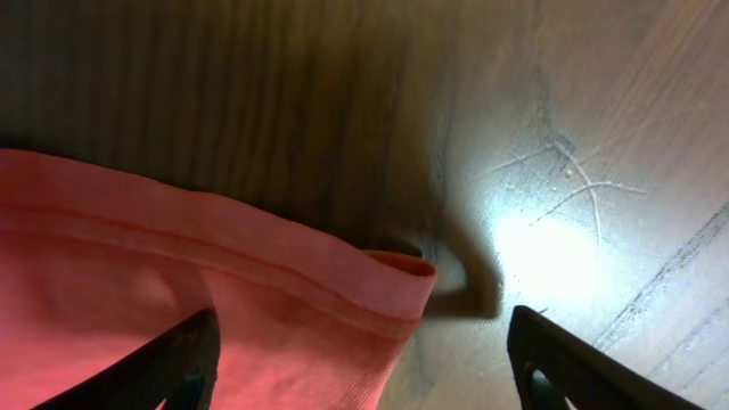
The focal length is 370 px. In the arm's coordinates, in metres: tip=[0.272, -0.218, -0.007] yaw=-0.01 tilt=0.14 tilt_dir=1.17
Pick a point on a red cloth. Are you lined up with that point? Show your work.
Red cloth: pixel (130, 251)
Where the gripper would land: (360, 339)
Offset right in the image ~ -0.055 m
Offset up in the image ~ 0.023 m
Image right, in the arm's axes = (cos(yaw), sin(yaw)) = (cos(-0.01), sin(-0.01)) = (1.000, -0.010)
Image up, in the arm's axes = (-sin(yaw), cos(yaw)) = (0.010, 1.000)
Move = offset right * image right + offset up * image up = -0.055 * (1.000, -0.010) + 0.023 * (0.010, 1.000) = (-0.055, 0.024) m
Goal = tip + move = (0.272, -0.218) + (-0.055, 0.024) = (0.217, -0.194) m
Length of the move = sqrt((-0.055)**2 + 0.024**2) = 0.060 m
Lined up (within 0.02 m)? 0.060 >= 0.02, so no
